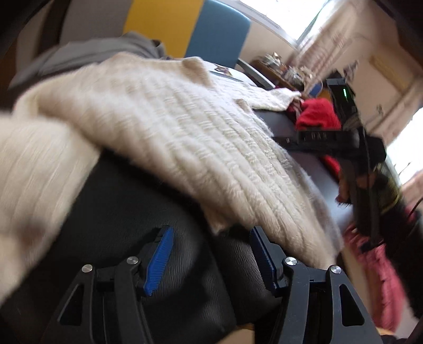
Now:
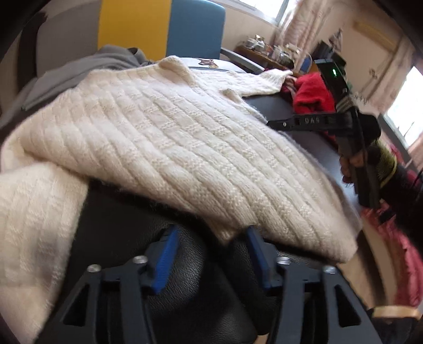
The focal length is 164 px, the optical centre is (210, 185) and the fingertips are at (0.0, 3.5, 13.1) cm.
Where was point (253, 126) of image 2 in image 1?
[258, 134]
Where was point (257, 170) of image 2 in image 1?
[255, 172]
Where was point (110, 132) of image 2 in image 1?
[132, 110]
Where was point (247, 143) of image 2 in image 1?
[251, 148]
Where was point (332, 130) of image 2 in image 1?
[336, 150]
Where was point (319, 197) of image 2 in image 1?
[307, 209]
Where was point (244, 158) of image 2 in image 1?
[246, 160]
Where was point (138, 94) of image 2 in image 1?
[161, 84]
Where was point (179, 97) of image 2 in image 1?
[197, 95]
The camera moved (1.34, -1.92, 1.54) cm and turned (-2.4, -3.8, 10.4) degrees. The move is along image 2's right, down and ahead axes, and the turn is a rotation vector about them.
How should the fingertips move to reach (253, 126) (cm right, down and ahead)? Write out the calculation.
In image 1: (258, 134)
Lens distortion: too large to triangulate
Depth by eye ≈ 19.0 cm
Right of the camera ≈ 5.3 cm
Down from the camera ≈ -7.3 cm
Offset = (right, down, depth) − fingertips = (5.3, -7.3, 19.0) − (0.0, 3.5, 13.1) = (5.3, -10.8, 5.9) cm
Is that point where the fingertips would close? no
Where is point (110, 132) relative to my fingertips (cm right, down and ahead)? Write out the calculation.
In image 1: (132, 110)
Lens distortion: too large to triangulate
Depth by eye ≈ 12.8 cm
Right of the camera ≈ -9.4 cm
Down from the camera ≈ -5.0 cm
Offset = (right, down, depth) − fingertips = (-9.4, -5.0, 12.8) − (0.0, 3.5, 13.1) = (-9.4, -8.5, -0.3) cm
Is that point where the fingertips would close? no
